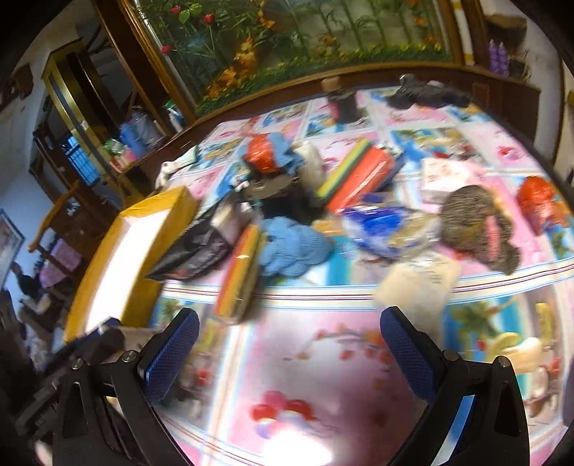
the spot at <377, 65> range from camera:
0.805 meters.
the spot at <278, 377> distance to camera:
0.132 meters.
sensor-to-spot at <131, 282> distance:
0.254 meters.
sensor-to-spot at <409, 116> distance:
0.288 meters.
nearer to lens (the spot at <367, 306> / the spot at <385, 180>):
The spot at <367, 306>.
